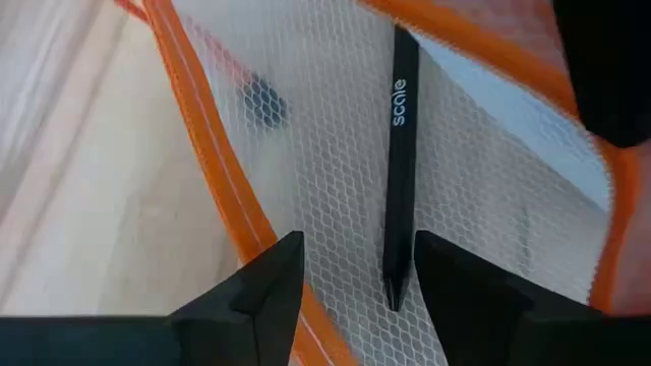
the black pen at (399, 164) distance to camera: 12.3 centimeters
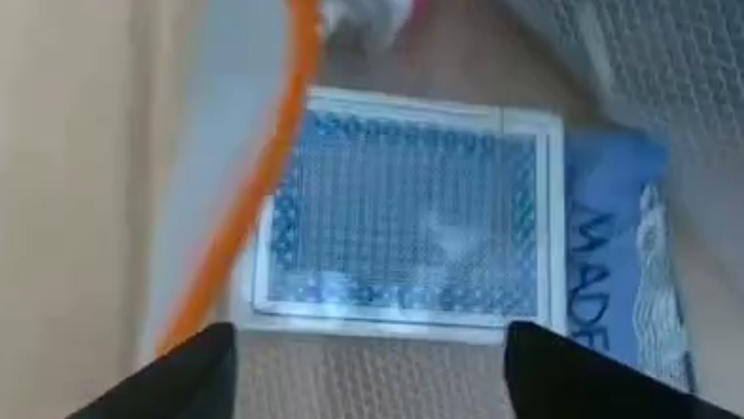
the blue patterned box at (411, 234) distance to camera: 18.4 centimeters
